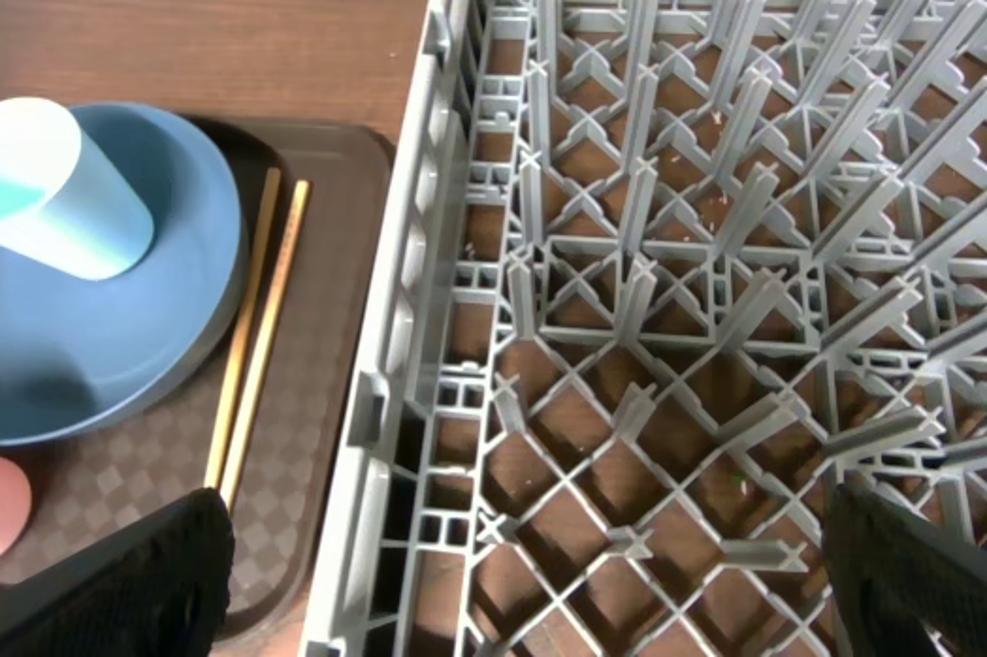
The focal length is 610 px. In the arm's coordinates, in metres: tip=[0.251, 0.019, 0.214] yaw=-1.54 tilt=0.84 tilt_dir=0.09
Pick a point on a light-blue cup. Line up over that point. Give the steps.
Light-blue cup: pixel (23, 185)
Where the gripper would land: (546, 565)
Error right in the picture ≈ -0.280 m
Error up in the picture ≈ 0.189 m
Picture right, in the arm's axes = (cos(yaw), sin(yaw)) = (cos(-1.54), sin(-1.54)) = (0.031, -1.000)
Picture up, in the arm's axes = (-sin(yaw), cos(yaw)) = (1.000, 0.031)
Move = error right × picture right + error up × picture up = -0.280 × (0.031, -1.000) + 0.189 × (1.000, 0.031) = (0.180, 0.286) m
Target = tip + move = (0.251, 0.019) + (0.180, 0.286) = (0.431, 0.305) m
Distance to move = √(0.180² + 0.286²) = 0.338 m
Lined up before the move (within 0.02 m)? 0.338 ≥ 0.02, so no
